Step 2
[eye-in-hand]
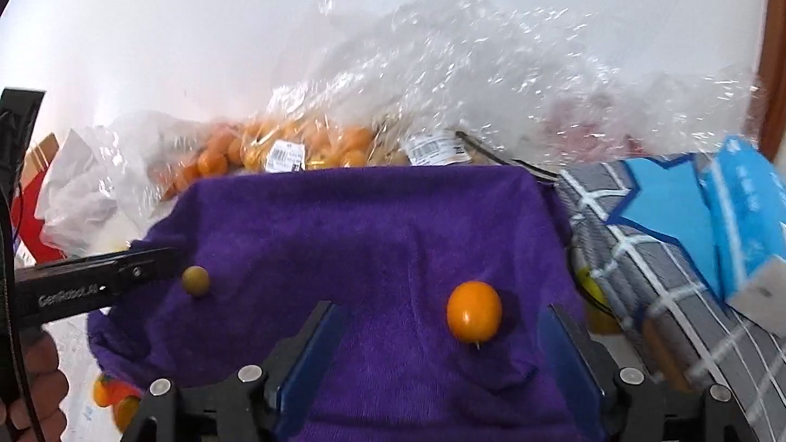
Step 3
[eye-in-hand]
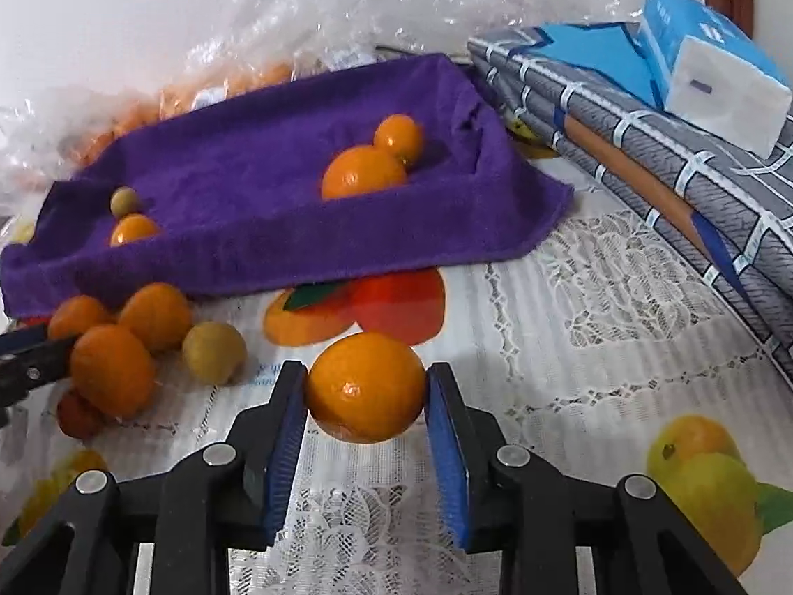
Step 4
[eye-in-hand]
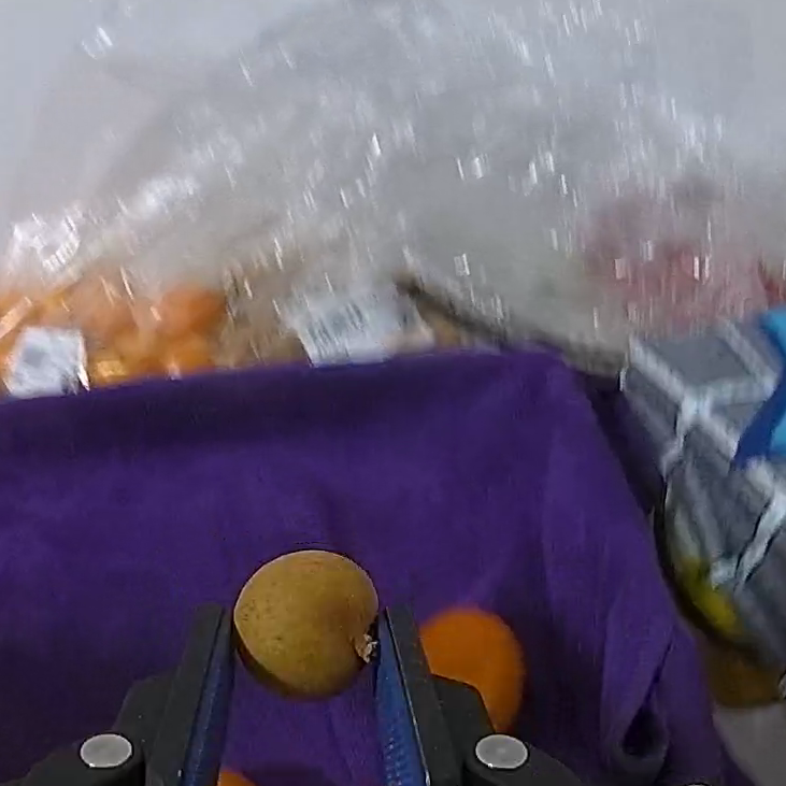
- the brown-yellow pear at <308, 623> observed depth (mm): 111
